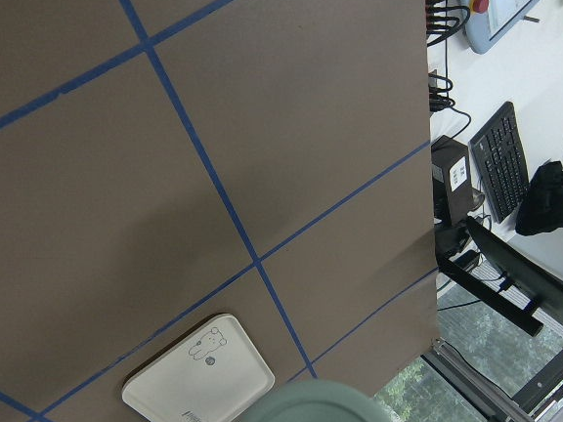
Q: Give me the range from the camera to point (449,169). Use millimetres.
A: About 1007 mm.
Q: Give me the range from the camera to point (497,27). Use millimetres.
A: About 907 mm.
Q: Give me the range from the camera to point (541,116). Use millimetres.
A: About 1233 mm.
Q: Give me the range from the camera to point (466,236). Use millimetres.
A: About 1254 mm.
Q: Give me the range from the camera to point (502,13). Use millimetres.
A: About 899 mm.
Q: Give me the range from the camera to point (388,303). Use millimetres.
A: About 1085 mm.
